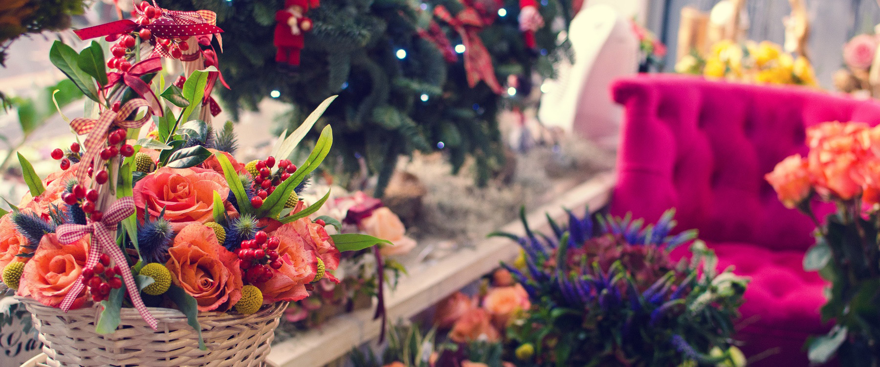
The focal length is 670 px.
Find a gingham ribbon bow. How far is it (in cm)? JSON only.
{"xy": [103, 247], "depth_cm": 42.3}
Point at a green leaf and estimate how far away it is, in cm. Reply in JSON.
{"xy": [297, 177], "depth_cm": 47.1}
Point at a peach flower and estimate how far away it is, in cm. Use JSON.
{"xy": [181, 194], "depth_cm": 45.5}
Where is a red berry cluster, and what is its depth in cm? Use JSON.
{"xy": [259, 257], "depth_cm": 44.3}
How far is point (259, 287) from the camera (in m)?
0.47
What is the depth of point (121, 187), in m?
0.44
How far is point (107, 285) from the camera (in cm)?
40.9
